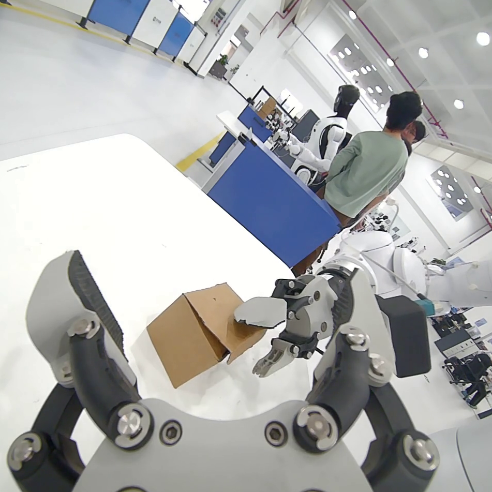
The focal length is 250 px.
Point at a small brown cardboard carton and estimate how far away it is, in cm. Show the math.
Pixel: (195, 333)
Opposite edges: (187, 293), (220, 360)
Size in the image = √((220 - 187)² + (360 - 293)²) = 75 px
Actual size ≈ 7.7 cm
Distance from the camera = focal length × actual size / size in the image = 250 × 7.7 / 75 = 25.7 cm
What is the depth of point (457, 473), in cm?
29.4
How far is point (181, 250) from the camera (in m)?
0.45
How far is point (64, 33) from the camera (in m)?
2.65
